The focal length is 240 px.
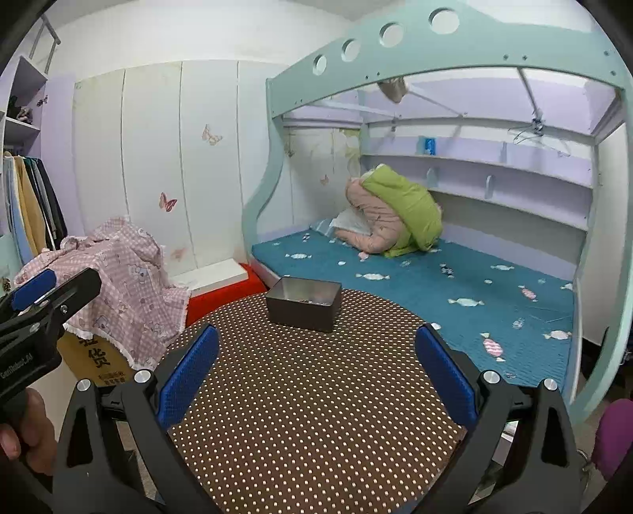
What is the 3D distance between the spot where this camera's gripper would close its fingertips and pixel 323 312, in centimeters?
34.0

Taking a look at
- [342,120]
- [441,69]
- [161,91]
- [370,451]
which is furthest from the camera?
[342,120]

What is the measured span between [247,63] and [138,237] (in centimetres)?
137.2

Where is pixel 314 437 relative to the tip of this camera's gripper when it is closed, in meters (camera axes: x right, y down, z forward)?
(-0.004, 0.209, 0.138)

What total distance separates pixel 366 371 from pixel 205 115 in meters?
1.650

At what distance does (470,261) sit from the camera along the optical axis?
1.332 m

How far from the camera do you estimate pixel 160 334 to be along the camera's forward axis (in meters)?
1.034

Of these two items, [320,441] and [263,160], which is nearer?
[320,441]

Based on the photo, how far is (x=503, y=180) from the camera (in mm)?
1145

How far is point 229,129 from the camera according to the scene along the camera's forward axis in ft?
4.614

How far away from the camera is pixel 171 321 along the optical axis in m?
1.117

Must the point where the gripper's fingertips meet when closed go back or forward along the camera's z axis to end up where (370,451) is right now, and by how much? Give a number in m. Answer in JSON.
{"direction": "forward", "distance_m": 0.109}

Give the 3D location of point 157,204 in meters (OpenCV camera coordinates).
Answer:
(-1.009, -0.341, 1.287)

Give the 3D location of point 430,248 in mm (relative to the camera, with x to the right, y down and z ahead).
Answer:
(785, -62, 1554)

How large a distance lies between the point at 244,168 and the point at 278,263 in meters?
0.708

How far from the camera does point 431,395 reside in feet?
1.009

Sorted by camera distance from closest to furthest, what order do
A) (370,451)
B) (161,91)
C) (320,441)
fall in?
(370,451) → (320,441) → (161,91)

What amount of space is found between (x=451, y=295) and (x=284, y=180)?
137.8 cm

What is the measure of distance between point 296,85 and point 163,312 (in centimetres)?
146.1

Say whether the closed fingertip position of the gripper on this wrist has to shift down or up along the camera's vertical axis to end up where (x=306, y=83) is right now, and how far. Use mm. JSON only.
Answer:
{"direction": "up", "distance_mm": 994}

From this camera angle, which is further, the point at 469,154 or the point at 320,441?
the point at 469,154

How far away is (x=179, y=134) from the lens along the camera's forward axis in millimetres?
1227

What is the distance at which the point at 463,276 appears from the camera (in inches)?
46.27

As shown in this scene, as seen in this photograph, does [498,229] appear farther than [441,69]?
Yes

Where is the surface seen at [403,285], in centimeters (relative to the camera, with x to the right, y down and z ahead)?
(43.7, 13.7, 116.7)

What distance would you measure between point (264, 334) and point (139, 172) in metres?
1.377

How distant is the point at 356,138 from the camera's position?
2.011 meters
